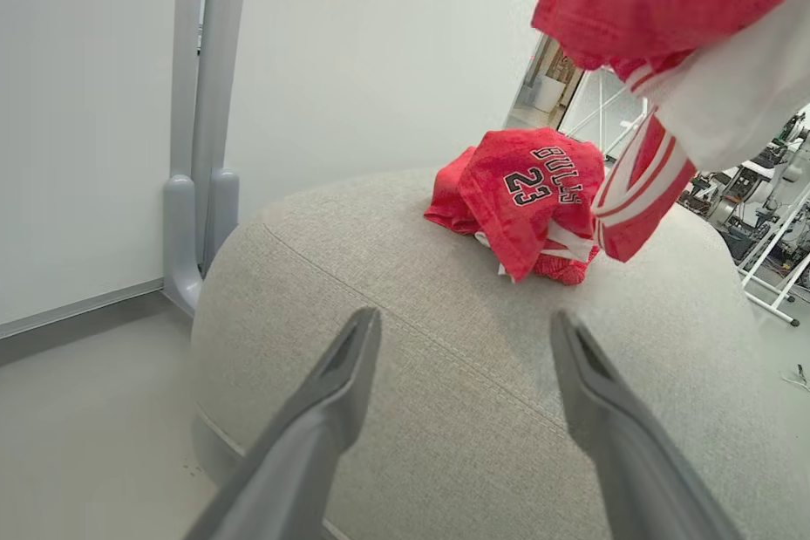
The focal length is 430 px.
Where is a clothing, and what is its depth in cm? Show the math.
Position in the image: (515, 188)
Opposite edges: (507, 273), (520, 129)
Apparent size = √((520 − 507)² + (273 − 129)²) = 145 px
Real size ≈ 11.9 cm
Depth = focal length × real size / apparent size = 430 × 11.9 / 145 = 35.3 cm
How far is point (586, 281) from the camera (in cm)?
40.7
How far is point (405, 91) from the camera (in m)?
0.863
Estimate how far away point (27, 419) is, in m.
0.454
